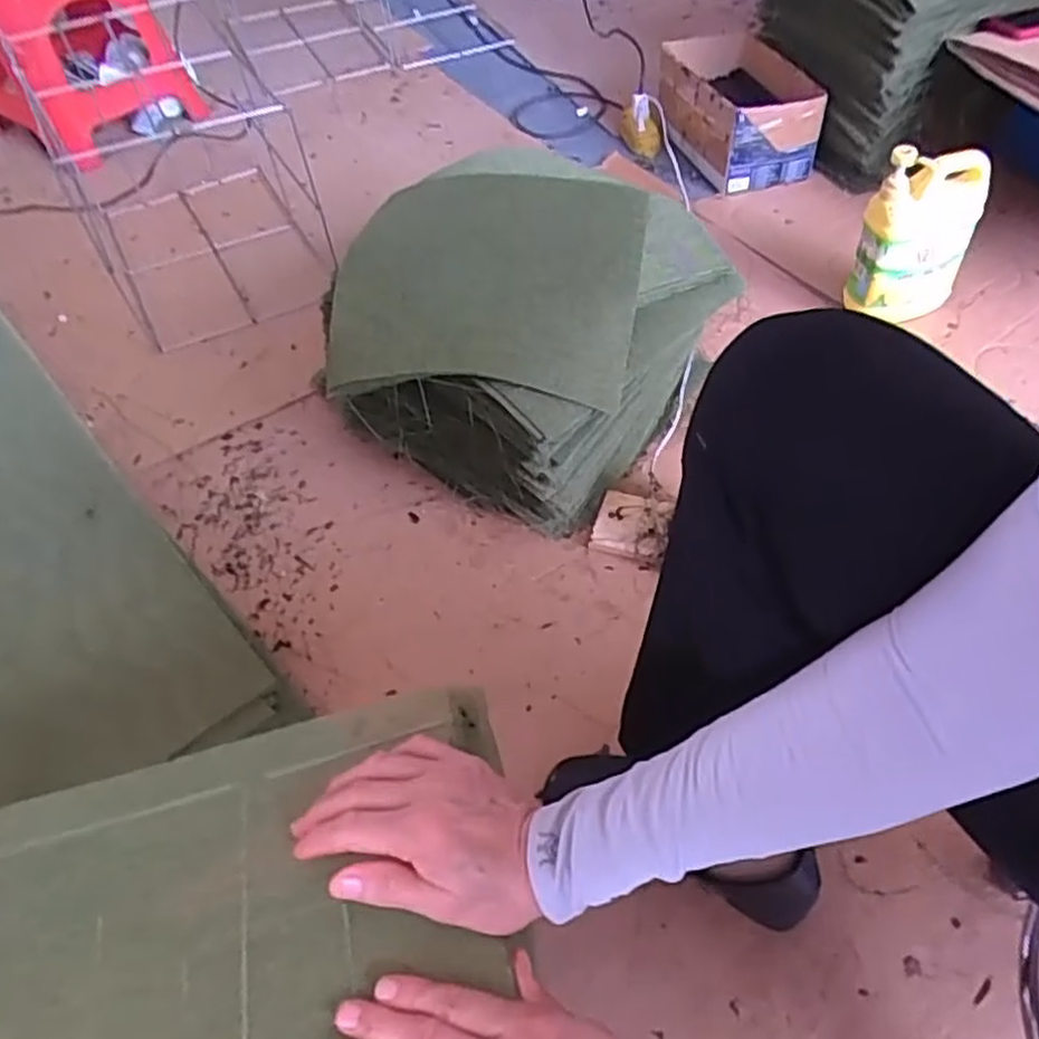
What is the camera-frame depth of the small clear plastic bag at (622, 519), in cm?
87.7
